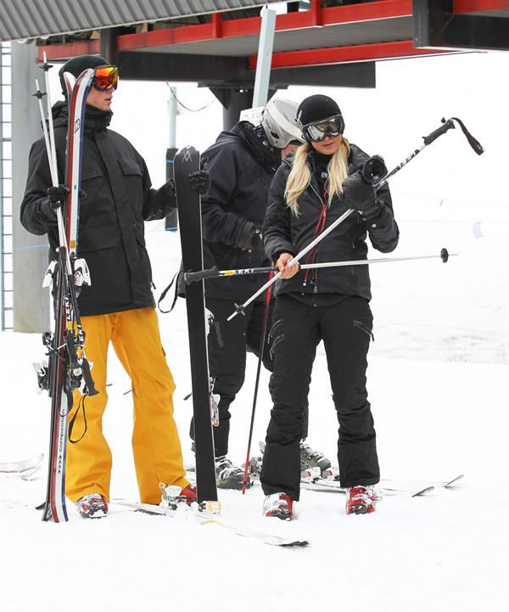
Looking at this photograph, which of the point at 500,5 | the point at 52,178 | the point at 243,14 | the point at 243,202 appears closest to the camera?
the point at 52,178

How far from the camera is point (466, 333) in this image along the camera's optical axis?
34156mm

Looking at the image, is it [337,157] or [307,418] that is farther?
[307,418]

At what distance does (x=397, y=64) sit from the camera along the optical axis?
63.0m

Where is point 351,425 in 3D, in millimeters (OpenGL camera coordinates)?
(369, -454, -8156)

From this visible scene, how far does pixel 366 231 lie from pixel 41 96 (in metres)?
1.35

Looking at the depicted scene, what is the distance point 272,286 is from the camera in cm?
955

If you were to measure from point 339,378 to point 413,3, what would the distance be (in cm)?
676

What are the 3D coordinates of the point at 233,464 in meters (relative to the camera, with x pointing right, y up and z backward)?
(-0.09, -0.72, -9.73)

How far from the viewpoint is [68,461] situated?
827cm

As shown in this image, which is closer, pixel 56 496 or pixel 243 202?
pixel 56 496

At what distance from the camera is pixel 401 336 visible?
34.8 m

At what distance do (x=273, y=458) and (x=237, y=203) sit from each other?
61.6 inches

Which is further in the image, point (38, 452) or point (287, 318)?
point (38, 452)

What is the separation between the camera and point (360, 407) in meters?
8.13

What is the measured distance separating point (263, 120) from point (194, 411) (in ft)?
5.00

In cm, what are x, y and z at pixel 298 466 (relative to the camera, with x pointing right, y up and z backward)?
(17, -61, -819)

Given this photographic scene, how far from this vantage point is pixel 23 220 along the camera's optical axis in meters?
8.12

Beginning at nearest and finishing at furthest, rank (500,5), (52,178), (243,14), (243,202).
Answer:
(52,178), (243,202), (500,5), (243,14)

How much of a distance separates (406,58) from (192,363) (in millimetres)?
12480

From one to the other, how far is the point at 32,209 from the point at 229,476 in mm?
1920

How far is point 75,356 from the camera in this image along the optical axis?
303 inches

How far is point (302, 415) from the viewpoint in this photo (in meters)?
8.21
